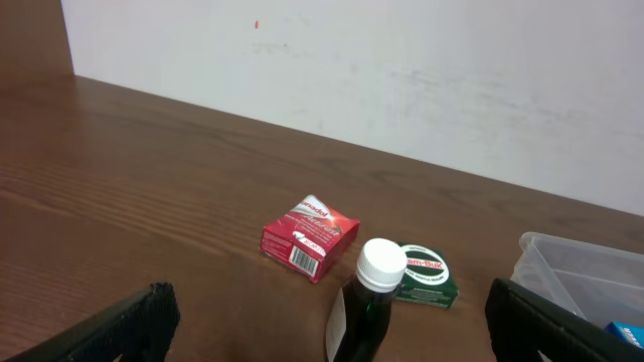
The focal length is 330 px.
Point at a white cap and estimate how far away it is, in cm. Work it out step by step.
Location: (383, 257)
Edge pixels: (369, 288), (392, 243)
Size in the image = sqrt((392 - 369)**2 + (288 - 243)**2) = 51 px
True size ~ 3.3 cm
Distance = focal length * true size / size in the image = 330 * 3.3 / 51 = 21.4 cm
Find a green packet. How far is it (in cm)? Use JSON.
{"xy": [428, 288], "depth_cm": 31.5}
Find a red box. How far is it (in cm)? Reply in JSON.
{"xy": [309, 236], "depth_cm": 31.9}
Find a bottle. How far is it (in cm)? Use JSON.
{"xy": [360, 312], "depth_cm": 21.4}
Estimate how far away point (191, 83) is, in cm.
61.1
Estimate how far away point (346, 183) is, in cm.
49.6
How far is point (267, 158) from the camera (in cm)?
50.9
